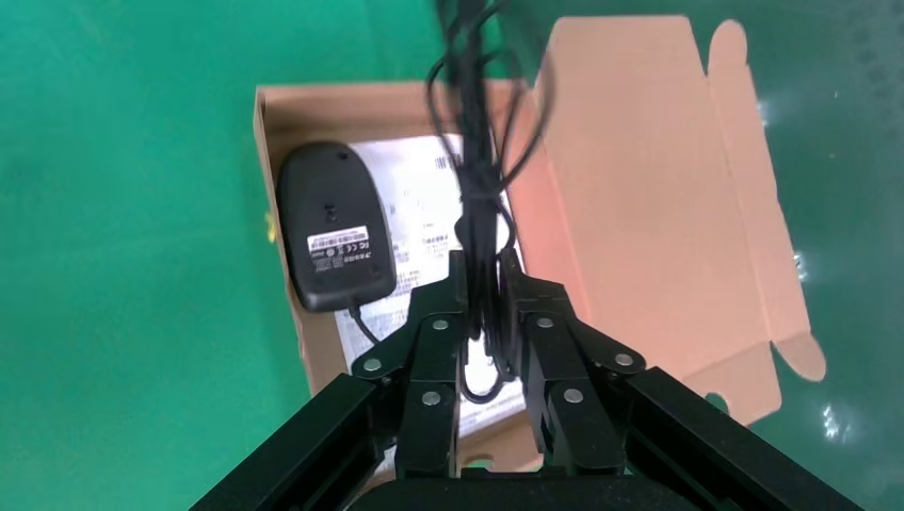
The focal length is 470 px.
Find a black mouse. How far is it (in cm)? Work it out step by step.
Pixel: (334, 227)
Opposite edges: (316, 141), (349, 306)
Size in the image = sqrt((349 - 316)**2 + (306 - 141)**2) = 168 px
Physical size ~ 10.0 cm
Depth = focal length * physical size / size in the image = 470 * 10.0 / 168 = 28.0 cm
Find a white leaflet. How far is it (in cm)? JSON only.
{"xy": [428, 201], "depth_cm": 33.3}
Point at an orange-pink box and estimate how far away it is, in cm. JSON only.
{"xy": [352, 97], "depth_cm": 27.6}
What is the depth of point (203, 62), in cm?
28.4
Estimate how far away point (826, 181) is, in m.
0.560
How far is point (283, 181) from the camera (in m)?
0.262
